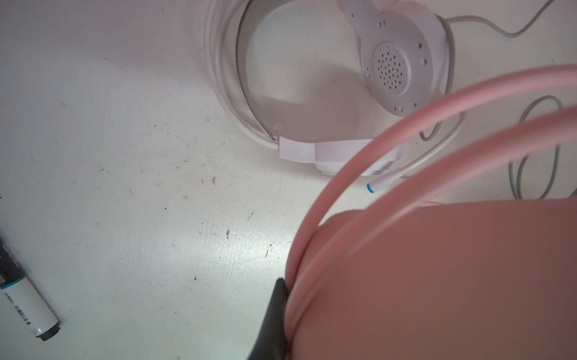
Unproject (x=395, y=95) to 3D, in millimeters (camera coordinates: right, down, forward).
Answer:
(113, -82, 216)

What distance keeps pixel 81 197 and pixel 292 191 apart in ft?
0.72

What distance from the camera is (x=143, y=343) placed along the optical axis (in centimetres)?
24.3

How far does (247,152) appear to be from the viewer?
236 millimetres

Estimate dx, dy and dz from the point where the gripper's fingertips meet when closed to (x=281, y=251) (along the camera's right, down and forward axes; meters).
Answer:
(-0.011, 0.041, 0.172)

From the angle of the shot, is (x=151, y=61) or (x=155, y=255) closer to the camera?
(x=151, y=61)

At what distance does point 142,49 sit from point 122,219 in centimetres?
16.4

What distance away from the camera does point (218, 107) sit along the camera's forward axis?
221mm

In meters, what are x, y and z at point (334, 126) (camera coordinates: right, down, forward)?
(0.057, -0.059, 0.257)

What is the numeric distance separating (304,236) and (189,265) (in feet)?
0.72

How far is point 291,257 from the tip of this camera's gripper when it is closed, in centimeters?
2.3

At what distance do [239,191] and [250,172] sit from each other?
0.03m

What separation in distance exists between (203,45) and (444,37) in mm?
218

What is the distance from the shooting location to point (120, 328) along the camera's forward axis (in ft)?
0.77

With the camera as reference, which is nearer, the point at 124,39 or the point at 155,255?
the point at 124,39

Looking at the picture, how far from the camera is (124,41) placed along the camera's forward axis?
192 mm

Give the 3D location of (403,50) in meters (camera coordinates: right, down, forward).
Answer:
(0.102, -0.106, 0.180)

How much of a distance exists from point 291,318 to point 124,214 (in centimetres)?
23.0

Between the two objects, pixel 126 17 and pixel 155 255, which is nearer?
pixel 126 17

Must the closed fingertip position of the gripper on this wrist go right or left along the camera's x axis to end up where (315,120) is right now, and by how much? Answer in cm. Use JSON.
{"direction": "right", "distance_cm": 3.3}

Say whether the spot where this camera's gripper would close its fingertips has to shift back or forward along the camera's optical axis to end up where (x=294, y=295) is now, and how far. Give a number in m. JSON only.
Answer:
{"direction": "back", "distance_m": 0.023}

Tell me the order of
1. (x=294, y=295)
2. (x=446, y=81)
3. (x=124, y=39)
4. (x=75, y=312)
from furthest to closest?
(x=75, y=312)
(x=124, y=39)
(x=446, y=81)
(x=294, y=295)

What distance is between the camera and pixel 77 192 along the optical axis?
20.2 centimetres

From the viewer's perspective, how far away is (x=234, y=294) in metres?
0.26

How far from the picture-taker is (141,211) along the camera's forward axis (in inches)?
8.62

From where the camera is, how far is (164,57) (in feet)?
0.66

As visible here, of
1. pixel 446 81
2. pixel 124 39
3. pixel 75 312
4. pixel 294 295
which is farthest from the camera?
pixel 75 312
